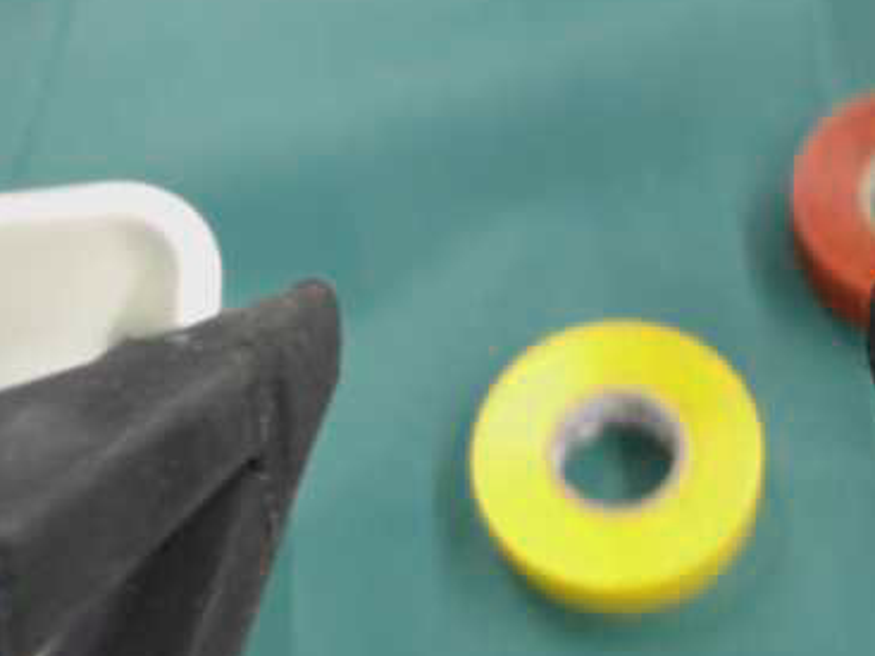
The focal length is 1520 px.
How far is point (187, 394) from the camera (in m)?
0.121
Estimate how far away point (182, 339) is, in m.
0.136
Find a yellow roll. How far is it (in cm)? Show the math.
Pixel: (606, 557)
Opposite edges: (470, 467), (761, 467)
Span in pixels = 761 - 470 = 291 px
True span ~ 7.5 cm
Depth = focal length * true span / span in pixels = 1520 * 7.5 / 291 = 39.2 cm
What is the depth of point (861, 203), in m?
0.429
